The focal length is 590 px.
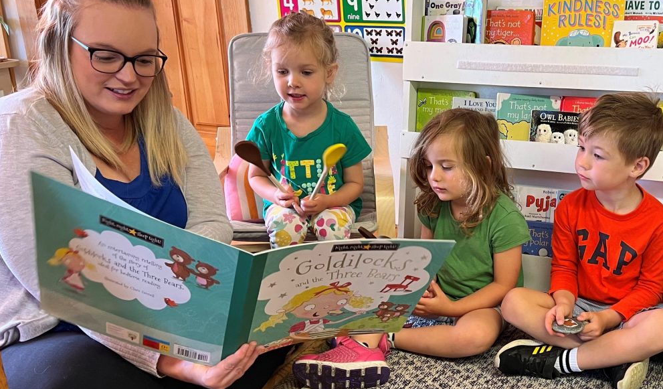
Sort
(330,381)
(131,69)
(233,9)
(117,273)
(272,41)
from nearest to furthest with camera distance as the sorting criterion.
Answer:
(117,273)
(131,69)
(330,381)
(272,41)
(233,9)

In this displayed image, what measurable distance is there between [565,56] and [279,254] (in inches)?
53.5

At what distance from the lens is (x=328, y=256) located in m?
0.99

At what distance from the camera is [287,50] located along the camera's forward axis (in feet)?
5.78

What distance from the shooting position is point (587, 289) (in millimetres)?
1715

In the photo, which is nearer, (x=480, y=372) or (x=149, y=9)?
(x=149, y=9)

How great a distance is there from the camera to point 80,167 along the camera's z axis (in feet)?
3.29

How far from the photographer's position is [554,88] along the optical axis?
6.45 feet

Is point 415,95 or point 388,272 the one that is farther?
point 415,95

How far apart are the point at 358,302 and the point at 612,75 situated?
1233 mm

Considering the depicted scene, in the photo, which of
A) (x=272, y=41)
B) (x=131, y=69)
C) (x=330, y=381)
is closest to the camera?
(x=131, y=69)

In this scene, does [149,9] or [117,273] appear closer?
[117,273]

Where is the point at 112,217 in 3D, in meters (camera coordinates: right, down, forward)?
(-0.32, 0.03, 0.86)

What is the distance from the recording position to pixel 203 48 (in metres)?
3.01

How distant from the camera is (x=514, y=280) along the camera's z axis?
1.73 meters

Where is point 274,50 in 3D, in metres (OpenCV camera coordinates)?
(-0.17, -0.44, 1.79)

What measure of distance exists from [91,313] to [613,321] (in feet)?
4.26

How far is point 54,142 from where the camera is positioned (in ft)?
3.70

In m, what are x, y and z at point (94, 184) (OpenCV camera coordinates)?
(-0.38, -0.02, 0.96)

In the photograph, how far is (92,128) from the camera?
1191 mm

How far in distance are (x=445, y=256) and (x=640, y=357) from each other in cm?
77

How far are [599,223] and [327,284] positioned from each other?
38.5 inches

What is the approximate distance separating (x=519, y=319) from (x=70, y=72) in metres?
1.27
